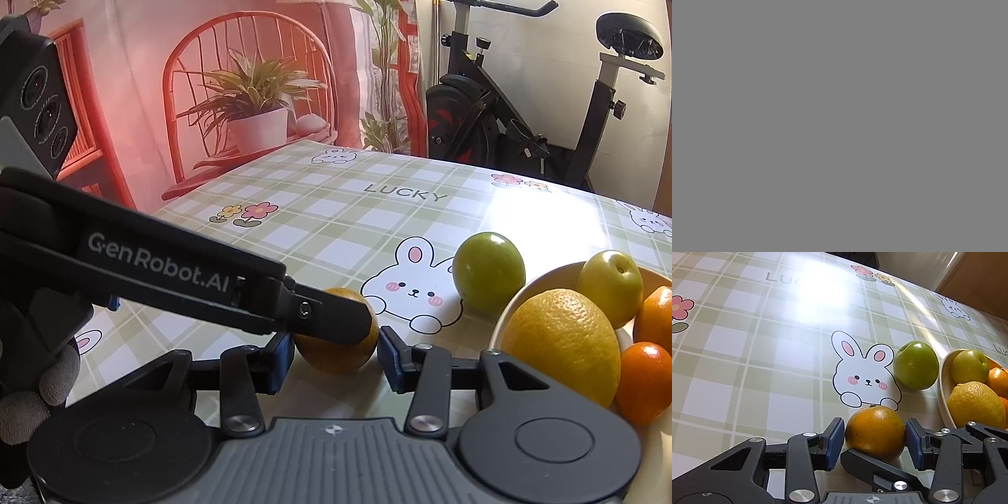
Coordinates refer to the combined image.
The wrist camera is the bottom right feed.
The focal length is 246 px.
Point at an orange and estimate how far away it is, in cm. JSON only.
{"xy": [876, 432], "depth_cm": 13.6}
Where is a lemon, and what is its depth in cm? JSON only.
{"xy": [976, 405], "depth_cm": 19.8}
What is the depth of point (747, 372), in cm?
17.5
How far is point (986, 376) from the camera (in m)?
0.259
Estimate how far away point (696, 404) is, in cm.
13.7
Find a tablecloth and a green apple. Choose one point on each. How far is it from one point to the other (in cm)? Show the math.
Tablecloth: pixel (731, 358), depth: about 17.5 cm
Green apple: pixel (916, 365), depth: about 22.0 cm
Difference in the image plane: about 15.4 cm
Depth difference = 22.0 - 17.5 = 4.5 cm
Total distance = sqrt(difference in the image plane^2 + depth difference^2) = sqrt(15.4^2 + 4.5^2) = 16.0 cm
